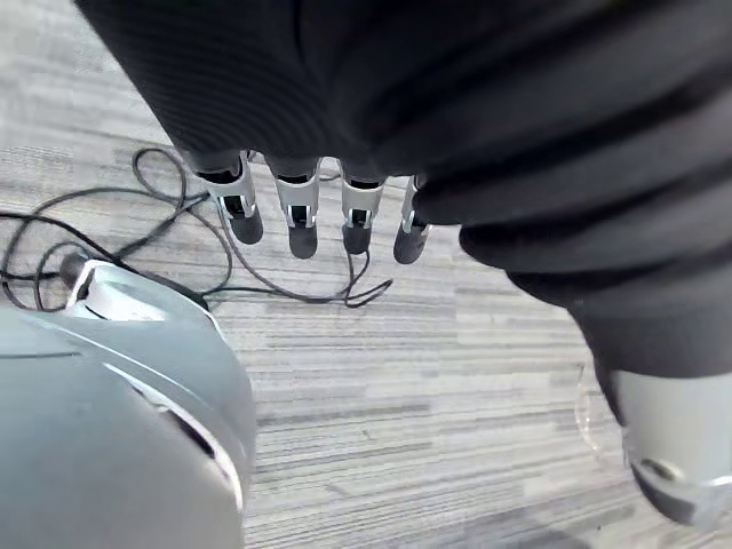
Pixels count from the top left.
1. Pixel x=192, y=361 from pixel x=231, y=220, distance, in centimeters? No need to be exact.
7
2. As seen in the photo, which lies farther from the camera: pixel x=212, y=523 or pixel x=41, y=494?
pixel x=212, y=523
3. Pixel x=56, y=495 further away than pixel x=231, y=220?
no
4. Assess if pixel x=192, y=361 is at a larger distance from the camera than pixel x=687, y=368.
yes
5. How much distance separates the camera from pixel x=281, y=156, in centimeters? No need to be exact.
9
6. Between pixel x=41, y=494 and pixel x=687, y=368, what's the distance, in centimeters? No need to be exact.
13
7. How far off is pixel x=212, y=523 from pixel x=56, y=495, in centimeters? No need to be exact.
5
